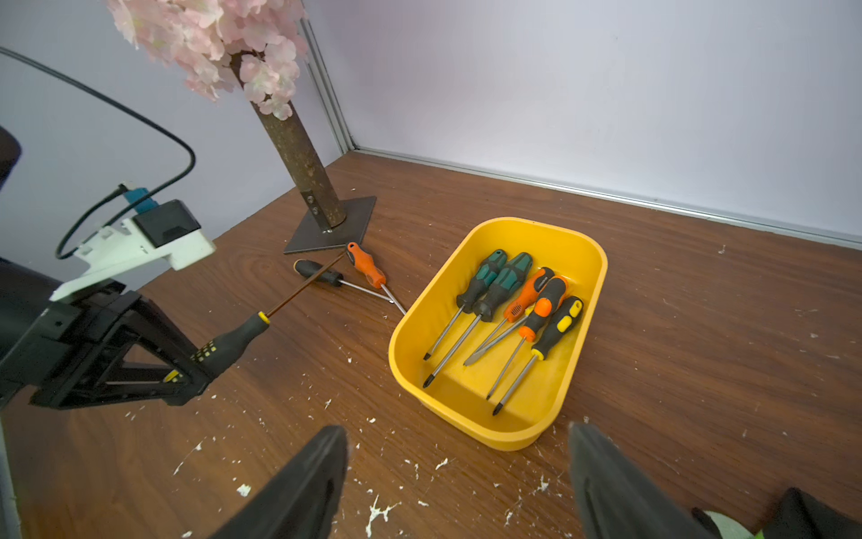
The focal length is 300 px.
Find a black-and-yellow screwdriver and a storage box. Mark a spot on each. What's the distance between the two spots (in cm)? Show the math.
Black-and-yellow screwdriver: at (570, 311), depth: about 34.1 cm
Storage box: at (561, 249), depth: about 37.6 cm
Offset across the image: about 6.7 cm
Depth offset = 37.6 - 34.1 = 3.5 cm
Straight-line distance = sqrt(offset across the image^2 + depth offset^2) = sqrt(6.7^2 + 3.5^2) = 7.6 cm
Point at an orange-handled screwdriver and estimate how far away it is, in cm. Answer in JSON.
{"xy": [360, 259], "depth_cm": 46.7}
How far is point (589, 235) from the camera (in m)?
0.46
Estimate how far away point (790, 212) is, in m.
0.40
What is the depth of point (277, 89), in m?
0.38
